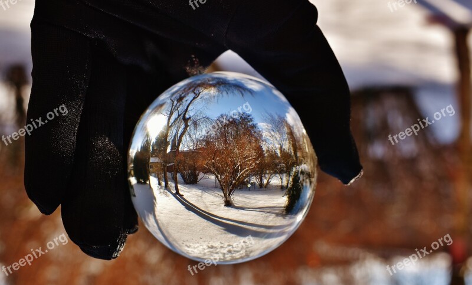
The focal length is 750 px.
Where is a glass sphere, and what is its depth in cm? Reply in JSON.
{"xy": [222, 167], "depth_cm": 28.5}
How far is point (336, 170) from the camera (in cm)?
37.6
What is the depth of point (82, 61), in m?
0.322
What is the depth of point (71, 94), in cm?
31.8
